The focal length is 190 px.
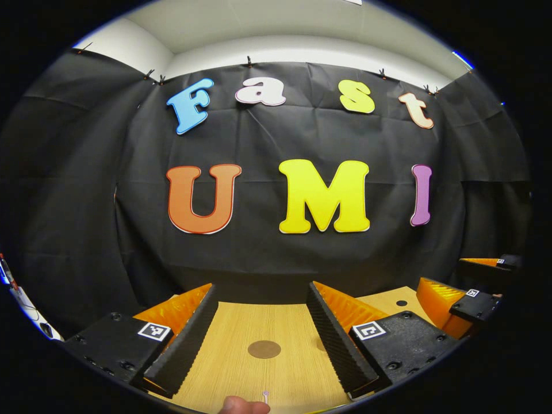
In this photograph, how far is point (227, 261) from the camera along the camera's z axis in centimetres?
61.7

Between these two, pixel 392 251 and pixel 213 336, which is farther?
pixel 392 251

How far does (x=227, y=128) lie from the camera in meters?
0.635

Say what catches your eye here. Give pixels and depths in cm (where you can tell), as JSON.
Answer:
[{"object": "round coaster", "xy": [264, 349], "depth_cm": 34.0}, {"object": "toothbrush", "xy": [265, 395]}]

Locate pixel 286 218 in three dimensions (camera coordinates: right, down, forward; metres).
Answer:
(0.036, 0.043, 0.615)

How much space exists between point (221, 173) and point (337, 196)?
1.391 feet

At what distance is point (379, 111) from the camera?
0.651 m

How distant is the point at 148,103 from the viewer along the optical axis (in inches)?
23.84

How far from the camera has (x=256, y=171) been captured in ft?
2.069

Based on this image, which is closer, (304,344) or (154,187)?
(304,344)

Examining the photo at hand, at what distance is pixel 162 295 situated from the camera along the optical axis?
62.1cm

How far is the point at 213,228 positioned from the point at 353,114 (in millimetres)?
769

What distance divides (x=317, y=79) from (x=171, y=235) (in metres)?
1.002

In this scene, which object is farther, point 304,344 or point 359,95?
point 359,95

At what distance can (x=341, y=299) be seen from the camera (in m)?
0.106

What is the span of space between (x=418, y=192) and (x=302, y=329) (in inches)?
27.79

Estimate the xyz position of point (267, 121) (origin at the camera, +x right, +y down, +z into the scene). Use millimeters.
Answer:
(-28, -365, 624)

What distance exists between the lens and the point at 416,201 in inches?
22.94
